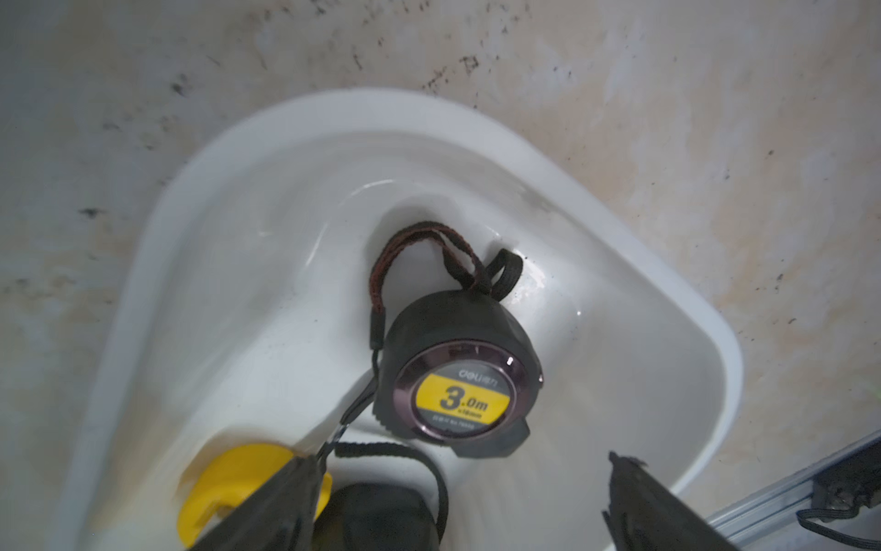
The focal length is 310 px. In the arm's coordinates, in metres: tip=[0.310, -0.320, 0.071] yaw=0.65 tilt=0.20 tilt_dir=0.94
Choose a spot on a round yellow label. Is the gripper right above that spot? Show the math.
Round yellow label: pixel (457, 382)
Going straight down, the gripper lands at: (442, 424)
Offset right in the picture ≈ 0.005 m
Offset up in the picture ≈ 0.016 m
Picture right, in the arm's axes = (cos(yaw), sin(yaw)) = (cos(0.65), sin(0.65)) = (0.796, 0.605)
Picture up, in the arm's axes = (-sin(yaw), cos(yaw)) = (-0.605, 0.796)
Move = offset right × picture right + offset up × picture up = 0.005 × (0.796, 0.605) + 0.016 × (-0.605, 0.796) = (-0.006, 0.016) m
New position = tip + move = (0.310, -0.320) + (-0.006, 0.016) = (0.304, -0.304) m
Length of the move = √((-0.006)² + 0.016²) = 0.017 m
Lined up (within 0.02 m)? 0.017 < 0.02, so yes
